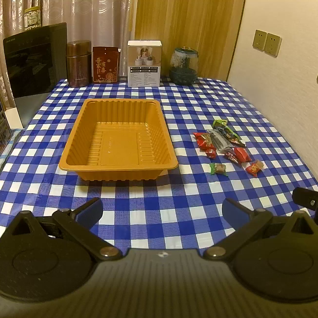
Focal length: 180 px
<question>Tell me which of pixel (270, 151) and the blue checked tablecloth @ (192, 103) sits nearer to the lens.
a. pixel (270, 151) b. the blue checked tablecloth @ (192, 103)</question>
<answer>a.</answer>
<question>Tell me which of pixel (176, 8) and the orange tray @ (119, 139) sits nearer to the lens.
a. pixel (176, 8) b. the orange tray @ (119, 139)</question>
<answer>b.</answer>
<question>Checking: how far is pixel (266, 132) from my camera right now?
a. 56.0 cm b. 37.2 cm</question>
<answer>a.</answer>
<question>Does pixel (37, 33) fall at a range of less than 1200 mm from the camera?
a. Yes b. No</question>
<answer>a.</answer>
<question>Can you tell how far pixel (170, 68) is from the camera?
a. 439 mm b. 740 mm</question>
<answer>b.</answer>
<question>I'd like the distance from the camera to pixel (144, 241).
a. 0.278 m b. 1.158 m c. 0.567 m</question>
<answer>a.</answer>
